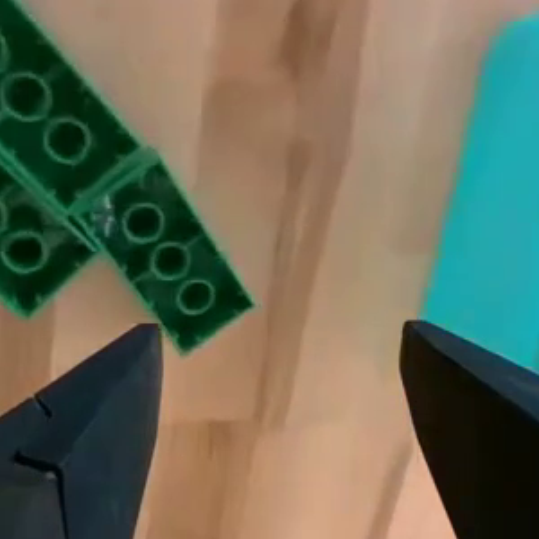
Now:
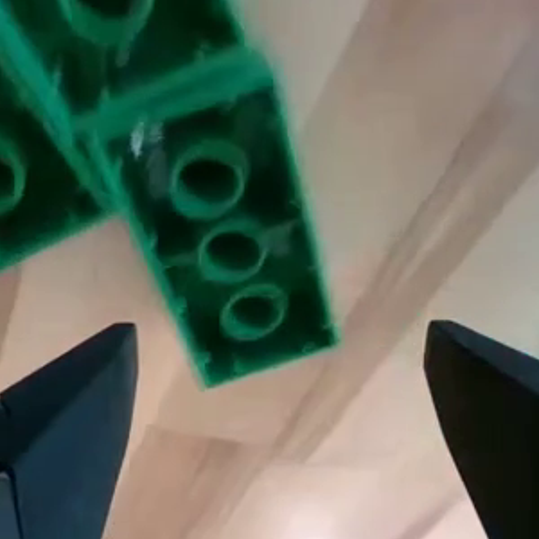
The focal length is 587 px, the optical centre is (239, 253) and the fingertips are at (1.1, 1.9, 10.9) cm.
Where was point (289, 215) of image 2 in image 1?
[197, 223]
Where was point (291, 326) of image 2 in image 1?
[221, 298]
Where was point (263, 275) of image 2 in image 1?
[193, 270]
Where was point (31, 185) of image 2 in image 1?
[51, 250]
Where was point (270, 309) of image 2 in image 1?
[205, 291]
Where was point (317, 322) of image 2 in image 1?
[235, 292]
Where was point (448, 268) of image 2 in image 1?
[318, 248]
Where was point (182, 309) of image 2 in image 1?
[151, 306]
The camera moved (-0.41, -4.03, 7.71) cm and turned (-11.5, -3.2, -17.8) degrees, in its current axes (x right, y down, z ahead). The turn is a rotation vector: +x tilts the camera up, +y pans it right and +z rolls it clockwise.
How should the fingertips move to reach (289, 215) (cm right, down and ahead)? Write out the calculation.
Match in image 1: (197, 223)
Lens distortion: small
Without the rotation = (197, 223) rotated by (11.5, 3.2, 17.8) degrees = (259, 97)
Parallax in y = 97 - 215 = -118 px
Pixels from centre = 97 - 253 = -156 px
Depth = (focal length * move down - pixels from centre * move ahead) / parallax = (587 * (-4.03) - (-156) * 7.71) / (-118) = (-2365.61 - (-1202.76)) / (-118) = -1162.85 / (-118) = 9.9 cm
Right of the camera = (x - centre x) * depth / focal length = (289 - 239) * 9.9 / 587 = 0.8 cm
Down from the camera = (y - centre y) * depth / focal length = (215 - 253) * 9.9 / 587 = -0.6 cm
Offset = (right, down, depth) - fingertips = (0.8, -0.6, 9.9) - (1.1, 1.9, 10.9) = (-0.3, -2.5, -1.0) cm
Would the fingertips close on that exact spot? no
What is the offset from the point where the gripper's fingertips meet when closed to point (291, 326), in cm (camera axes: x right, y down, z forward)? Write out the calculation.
Match in image 1: (221, 298)
Lens distortion: small
Without the rotation = (221, 298) rotated by (11.5, 3.2, 17.8) degrees = (259, 179)
Parallax in y = 179 - 326 = -147 px
Pixels from centre = 179 - 253 = -74 px
Depth = (focal length * move down - pixels from centre * move ahead) / parallax = (587 * (-4.03) - (-74) * 7.71) / (-147) = (-2365.61 - (-570.54)) / (-147) = -1795.07 / (-147) = 12.2 cm
Right of the camera = (x - centre x) * depth / focal length = (291 - 239) * 12.2 / 587 = 1.1 cm
Down from the camera = (y - centre y) * depth / focal length = (326 - 253) * 12.2 / 587 = 1.5 cm
Offset = (right, down, depth) - fingertips = (1.1, 1.5, 12.2) - (1.1, 1.9, 10.9) = (0.0, -0.4, 1.3) cm
Would the fingertips close on that exact spot? maybe
